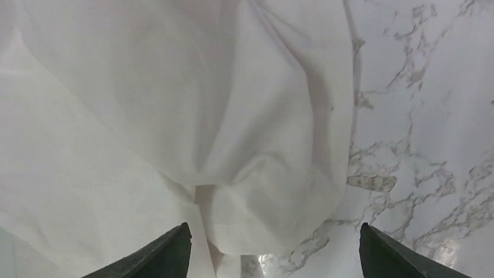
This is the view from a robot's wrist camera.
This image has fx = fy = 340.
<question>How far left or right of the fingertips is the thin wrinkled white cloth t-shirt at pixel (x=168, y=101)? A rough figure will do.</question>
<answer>5 centimetres left</answer>
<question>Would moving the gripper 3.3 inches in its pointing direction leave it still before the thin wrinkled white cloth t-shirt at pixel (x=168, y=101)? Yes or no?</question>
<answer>no</answer>
